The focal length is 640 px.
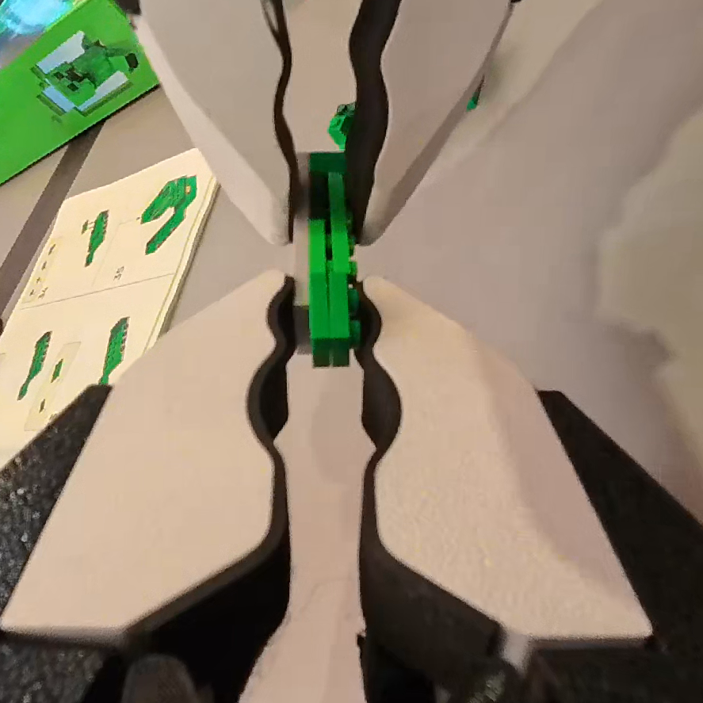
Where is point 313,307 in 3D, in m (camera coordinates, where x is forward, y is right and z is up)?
(0.116, -0.008, 0.009)

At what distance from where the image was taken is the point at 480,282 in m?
0.225

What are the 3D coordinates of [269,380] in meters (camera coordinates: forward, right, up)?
(0.098, -0.013, -0.004)

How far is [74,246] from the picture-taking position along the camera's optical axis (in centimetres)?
42.3

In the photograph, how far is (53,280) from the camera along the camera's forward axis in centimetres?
41.7

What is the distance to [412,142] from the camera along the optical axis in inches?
4.90

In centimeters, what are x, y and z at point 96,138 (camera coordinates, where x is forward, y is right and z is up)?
(50.4, -21.1, 17.7)

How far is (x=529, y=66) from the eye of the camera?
0.262 m

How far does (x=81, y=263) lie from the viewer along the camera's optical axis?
1.332 feet

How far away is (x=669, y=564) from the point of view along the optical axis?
0.073 m

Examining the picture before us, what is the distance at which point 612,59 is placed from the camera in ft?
0.784

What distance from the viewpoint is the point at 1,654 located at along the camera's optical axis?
61mm
